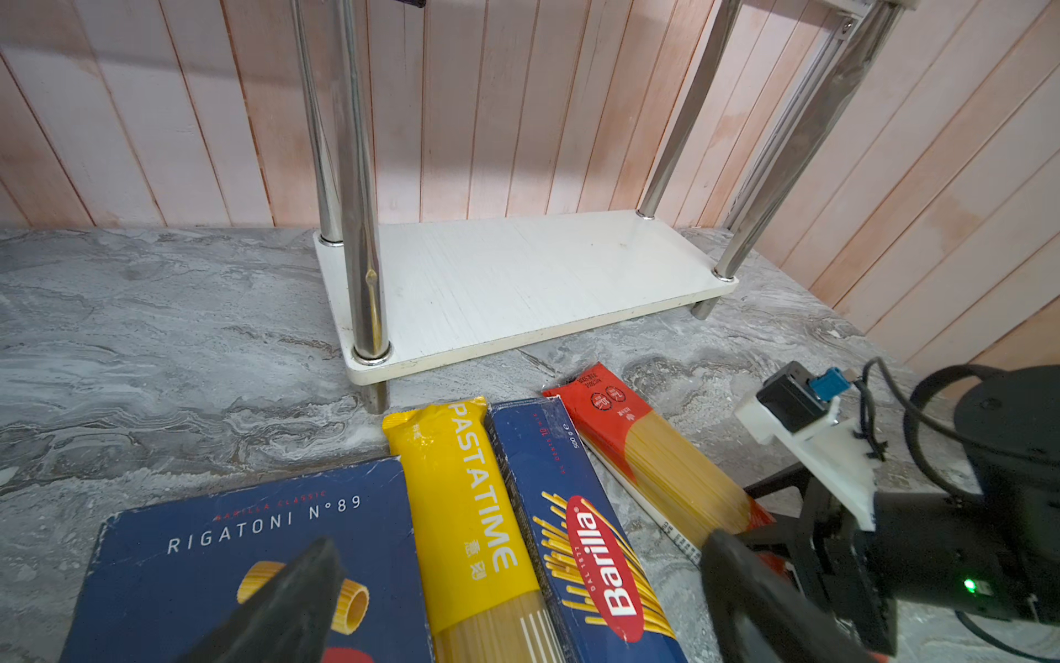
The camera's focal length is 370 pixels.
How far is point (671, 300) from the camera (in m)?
0.438
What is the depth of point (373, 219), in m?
0.215
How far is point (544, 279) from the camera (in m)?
0.409
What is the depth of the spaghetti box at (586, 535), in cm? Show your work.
Real span: about 6.8 cm
Edge pixels: (532, 561), (619, 520)
Apparent span = sqrt((619 - 532)^2 + (561 - 520)^2) = 96 px
Depth = focal length * real span / apparent span = 370 * 6.8 / 96 = 26.2 cm
